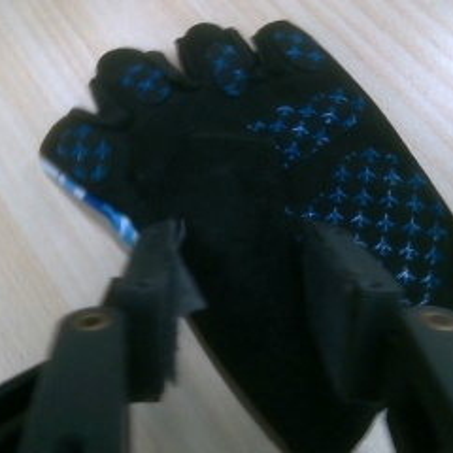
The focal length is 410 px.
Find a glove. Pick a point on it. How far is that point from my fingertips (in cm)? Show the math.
Where the fingertips would meet: pixel (233, 250), depth ≈ 11.2 cm
Glove: pixel (244, 146), depth ≈ 10.3 cm
Forward = object depth − fingertip depth = 10.3 − 11.2 = -0.9 cm
Right of the fingertips ≈ 0.2 cm
Down from the fingertips ≈ -2.7 cm
Total distance = √(forward² + right² + down²) = √((-0.9)² + 0.2² + (-2.7)²) = 2.9 cm
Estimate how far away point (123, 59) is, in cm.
12.2
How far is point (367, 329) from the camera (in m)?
0.070
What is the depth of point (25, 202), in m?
0.122
